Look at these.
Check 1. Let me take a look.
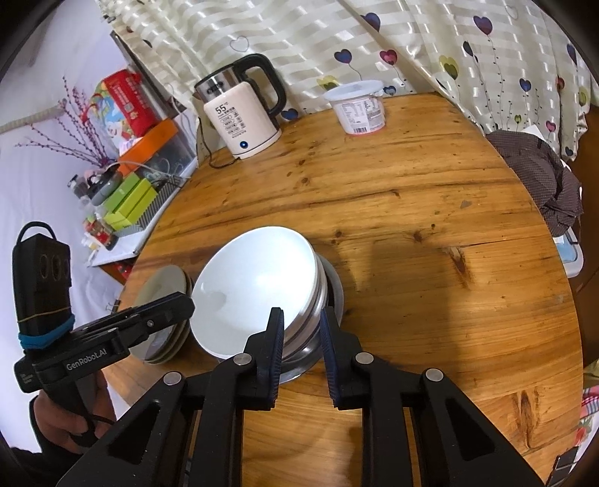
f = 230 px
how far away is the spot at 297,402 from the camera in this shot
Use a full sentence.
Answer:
Relative to the camera, the spot at 297,402 sits at a depth of 6.6 inches.
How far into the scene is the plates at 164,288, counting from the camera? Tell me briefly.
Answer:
The plates at 164,288 are at a depth of 11.7 inches.
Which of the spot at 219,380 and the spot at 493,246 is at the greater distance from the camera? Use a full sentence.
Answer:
In terms of distance to the camera, between the spot at 219,380 and the spot at 493,246 the larger belongs to the spot at 493,246.
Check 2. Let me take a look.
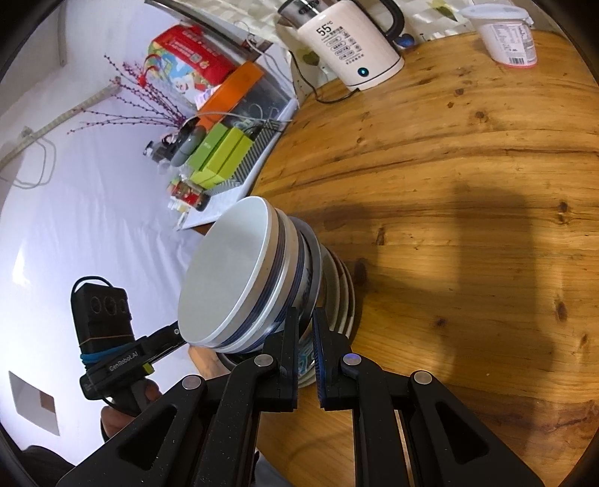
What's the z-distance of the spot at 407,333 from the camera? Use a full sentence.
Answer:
From where the picture was taken, the spot at 407,333 is about 5.8 inches away.
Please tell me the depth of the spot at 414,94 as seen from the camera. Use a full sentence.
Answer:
From the lens, the spot at 414,94 is about 9.7 inches away.
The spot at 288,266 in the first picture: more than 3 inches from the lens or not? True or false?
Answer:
true
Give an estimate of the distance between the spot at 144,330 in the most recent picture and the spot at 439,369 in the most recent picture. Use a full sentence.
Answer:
The 3D distance between the spot at 144,330 in the most recent picture and the spot at 439,369 in the most recent picture comes to 53.5 inches.
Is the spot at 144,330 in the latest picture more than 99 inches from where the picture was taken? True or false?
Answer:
false
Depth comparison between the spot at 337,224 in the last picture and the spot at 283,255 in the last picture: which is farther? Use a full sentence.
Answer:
Comparing the spot at 337,224 in the last picture with the spot at 283,255 in the last picture, the object at greater depth is the spot at 337,224 in the last picture.
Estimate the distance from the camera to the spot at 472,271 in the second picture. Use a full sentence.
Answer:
From the lens, the spot at 472,271 in the second picture is about 5.1 inches away.
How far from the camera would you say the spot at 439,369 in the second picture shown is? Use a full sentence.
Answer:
In camera coordinates, the spot at 439,369 in the second picture shown has a depth of 4.7 inches.
